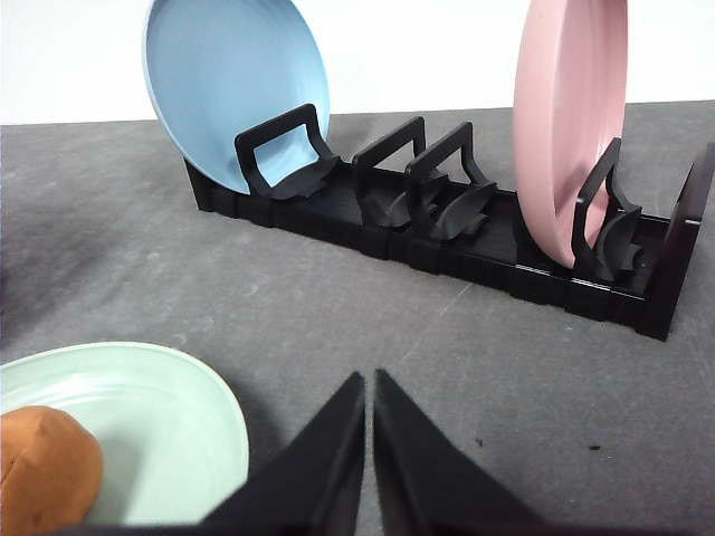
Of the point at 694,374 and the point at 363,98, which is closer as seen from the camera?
the point at 694,374

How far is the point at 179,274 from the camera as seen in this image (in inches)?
15.55

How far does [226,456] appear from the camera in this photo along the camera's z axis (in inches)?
9.30

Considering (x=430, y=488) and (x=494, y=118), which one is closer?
(x=430, y=488)

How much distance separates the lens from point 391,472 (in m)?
0.089

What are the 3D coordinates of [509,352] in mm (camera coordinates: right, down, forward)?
(83, 50, 296)

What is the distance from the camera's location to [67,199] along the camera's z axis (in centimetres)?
53.4

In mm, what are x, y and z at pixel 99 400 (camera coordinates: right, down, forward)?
(-147, 74, 280)

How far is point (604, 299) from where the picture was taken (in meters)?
0.305

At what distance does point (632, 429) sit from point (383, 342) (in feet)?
0.456

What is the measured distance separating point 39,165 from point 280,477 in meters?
0.691

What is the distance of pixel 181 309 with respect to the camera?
0.355m

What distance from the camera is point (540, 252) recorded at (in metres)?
0.330

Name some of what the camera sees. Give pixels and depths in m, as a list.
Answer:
- rack [447, 223]: 0.380 m
- potato [43, 470]: 0.195 m

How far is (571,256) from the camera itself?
0.300 m

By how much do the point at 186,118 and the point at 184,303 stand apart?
0.157m

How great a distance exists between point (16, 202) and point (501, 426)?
21.30 inches

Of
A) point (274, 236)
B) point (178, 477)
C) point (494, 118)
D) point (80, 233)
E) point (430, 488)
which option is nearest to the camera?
point (430, 488)
